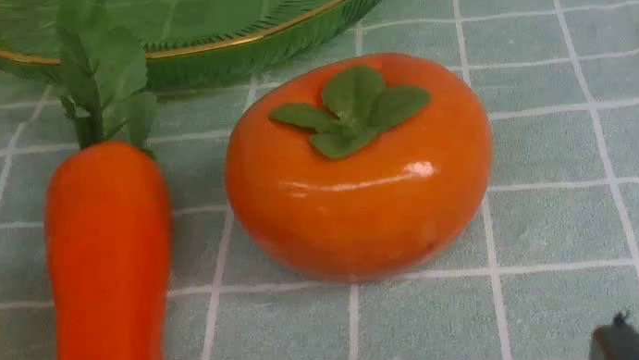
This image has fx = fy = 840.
The persimmon at (x=356, y=172) width? Reply in plain English. Answer: That'd be about 3.4 in.
distance camera the carrot at (x=110, y=226)
Reply in plain English. Answer: Roughly 10.4 in.
Please report the distance between the lens and the persimmon at (x=356, y=172). Reply in plain English. Answer: It's roughly 9.8 in from the lens.
